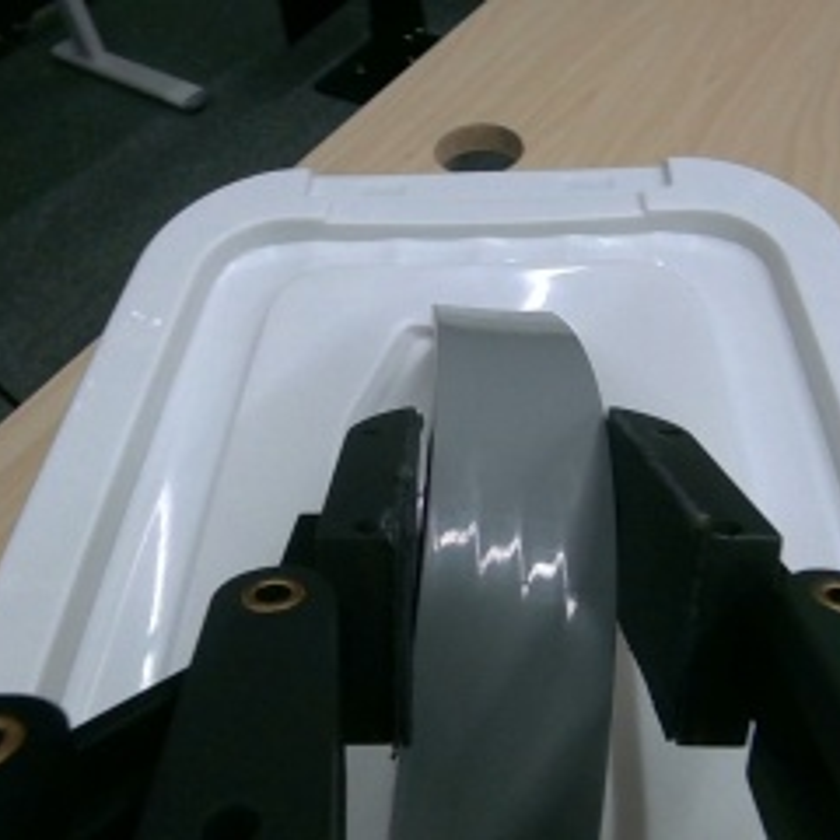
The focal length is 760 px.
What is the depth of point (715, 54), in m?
0.463
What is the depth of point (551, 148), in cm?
41.9
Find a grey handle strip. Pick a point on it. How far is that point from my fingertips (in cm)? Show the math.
Where the fingertips would meet: pixel (509, 470), depth ≈ 11.4 cm
Grey handle strip: pixel (502, 757), depth ≈ 8.1 cm
Ahead = object depth - fingertip depth = 8.1 - 11.4 = -3.3 cm
Right of the fingertips ≈ -0.3 cm
Down from the fingertips ≈ 2.9 cm
Distance = √(ahead² + right² + down²) = √((-3.3)² + (-0.3)² + 2.9²) = 4.4 cm
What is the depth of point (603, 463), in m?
0.095
